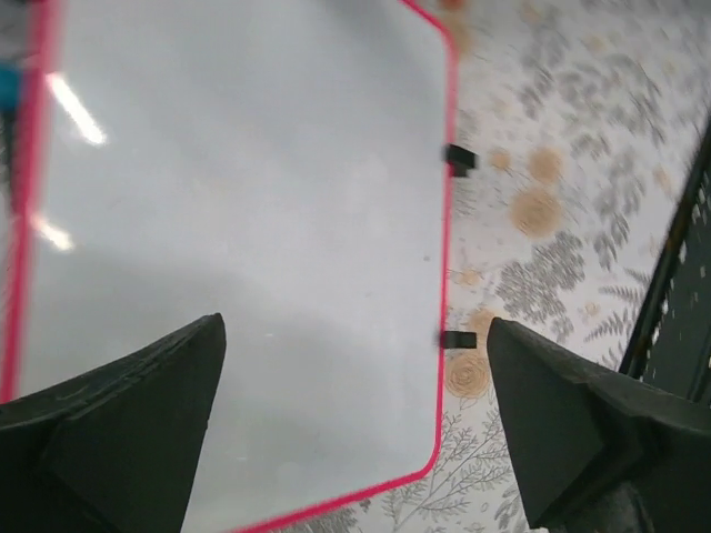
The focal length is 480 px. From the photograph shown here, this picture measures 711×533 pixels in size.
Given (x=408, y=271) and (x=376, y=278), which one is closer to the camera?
(x=376, y=278)

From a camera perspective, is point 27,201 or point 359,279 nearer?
point 27,201

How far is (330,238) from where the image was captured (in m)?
0.292

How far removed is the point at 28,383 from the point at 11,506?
146 mm

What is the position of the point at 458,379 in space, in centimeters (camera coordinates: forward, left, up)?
(39.0, -8.5, -9.3)

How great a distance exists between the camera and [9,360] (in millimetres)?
179

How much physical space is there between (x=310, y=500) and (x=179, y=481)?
0.180 meters

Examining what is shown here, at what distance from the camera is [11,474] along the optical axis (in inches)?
2.38

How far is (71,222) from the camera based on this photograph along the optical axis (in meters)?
0.194

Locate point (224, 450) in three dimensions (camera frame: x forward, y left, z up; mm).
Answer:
(238, 65, -92)

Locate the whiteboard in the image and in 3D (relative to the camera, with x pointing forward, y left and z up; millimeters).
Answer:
(223, 222), at (242, 66, 22)

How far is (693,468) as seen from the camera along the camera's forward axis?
0.187 ft

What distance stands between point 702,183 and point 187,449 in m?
0.449

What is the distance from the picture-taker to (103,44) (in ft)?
0.680

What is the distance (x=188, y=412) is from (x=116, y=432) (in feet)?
0.116

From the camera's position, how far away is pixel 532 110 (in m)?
0.411

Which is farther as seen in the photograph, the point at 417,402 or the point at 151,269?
the point at 417,402

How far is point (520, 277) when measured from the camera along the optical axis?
1.300 feet
